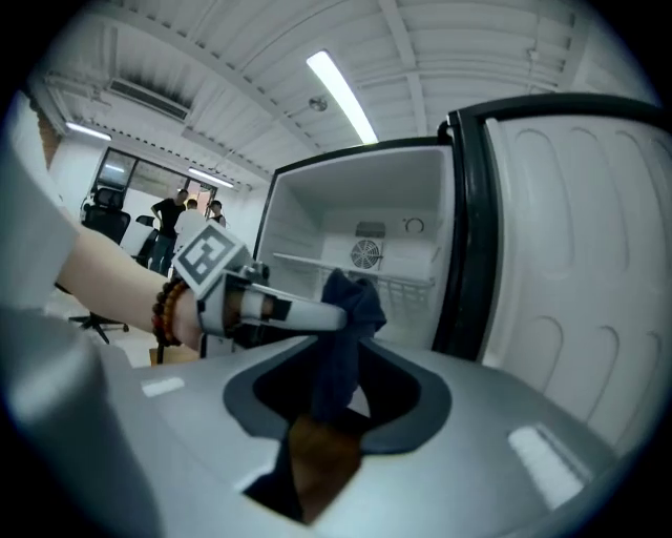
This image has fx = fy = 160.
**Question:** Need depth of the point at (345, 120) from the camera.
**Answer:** 1.73 m

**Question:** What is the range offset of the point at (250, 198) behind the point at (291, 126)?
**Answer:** 2.06 m

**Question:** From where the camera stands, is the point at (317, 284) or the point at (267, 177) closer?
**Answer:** the point at (317, 284)

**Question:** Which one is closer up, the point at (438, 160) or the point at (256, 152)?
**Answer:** the point at (438, 160)

